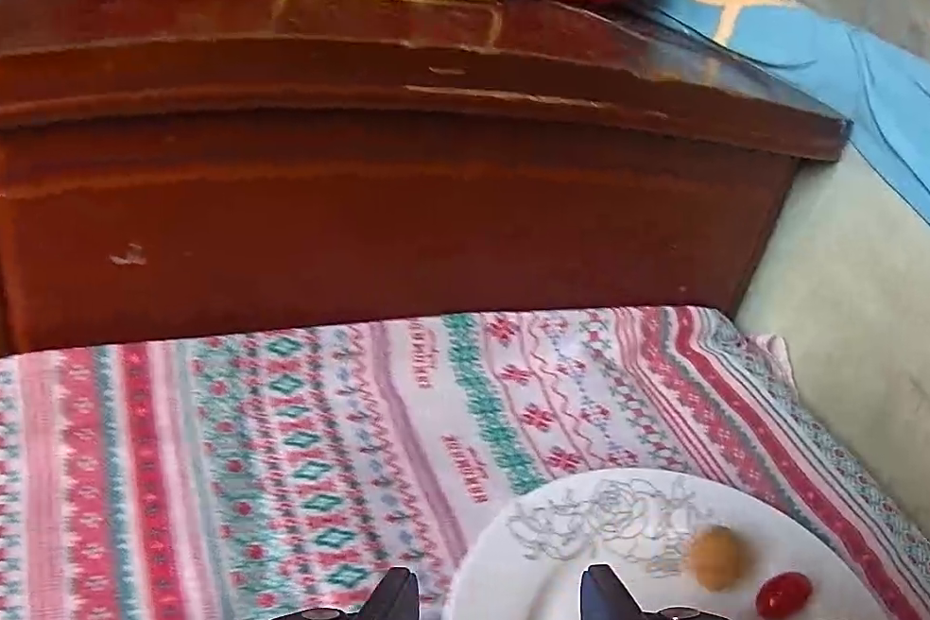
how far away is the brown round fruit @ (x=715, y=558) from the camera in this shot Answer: about 312 mm
